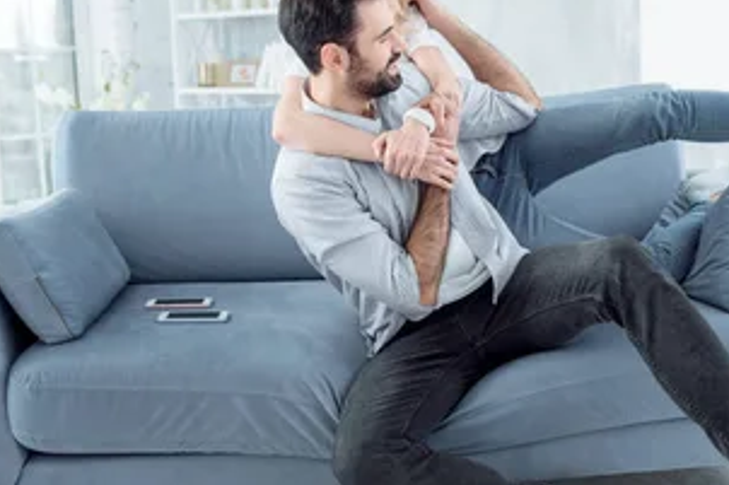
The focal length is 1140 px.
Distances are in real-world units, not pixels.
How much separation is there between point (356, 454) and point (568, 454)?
46 centimetres

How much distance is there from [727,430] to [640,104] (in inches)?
30.1

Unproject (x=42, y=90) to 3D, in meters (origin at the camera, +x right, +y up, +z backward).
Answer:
(-1.55, 0.74, -5.56)

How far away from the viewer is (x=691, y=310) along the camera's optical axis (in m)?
1.96

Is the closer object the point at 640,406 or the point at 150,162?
the point at 640,406

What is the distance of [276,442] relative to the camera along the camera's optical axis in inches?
85.8

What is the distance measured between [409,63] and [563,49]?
2.25m

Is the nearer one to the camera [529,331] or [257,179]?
[529,331]

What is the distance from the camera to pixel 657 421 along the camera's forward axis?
88.3 inches

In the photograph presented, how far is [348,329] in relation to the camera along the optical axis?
235cm

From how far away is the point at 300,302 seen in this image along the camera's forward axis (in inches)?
99.7

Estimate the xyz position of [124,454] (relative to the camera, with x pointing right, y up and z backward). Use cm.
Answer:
(-46, -41, -225)

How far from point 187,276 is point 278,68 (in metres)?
2.49

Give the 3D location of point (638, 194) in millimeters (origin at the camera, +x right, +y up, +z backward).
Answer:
(669, 117, -2739)

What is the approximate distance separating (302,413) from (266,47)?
139 inches

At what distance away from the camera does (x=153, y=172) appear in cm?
284

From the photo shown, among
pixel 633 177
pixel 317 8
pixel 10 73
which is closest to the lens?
pixel 317 8

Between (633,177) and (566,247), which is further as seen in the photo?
(633,177)

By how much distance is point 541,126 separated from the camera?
2418 millimetres

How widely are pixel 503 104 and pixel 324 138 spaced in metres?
0.44

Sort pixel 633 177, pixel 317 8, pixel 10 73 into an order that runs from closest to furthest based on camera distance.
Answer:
pixel 317 8
pixel 633 177
pixel 10 73

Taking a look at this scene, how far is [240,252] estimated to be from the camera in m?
2.82

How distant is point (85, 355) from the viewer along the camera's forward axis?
7.37 ft
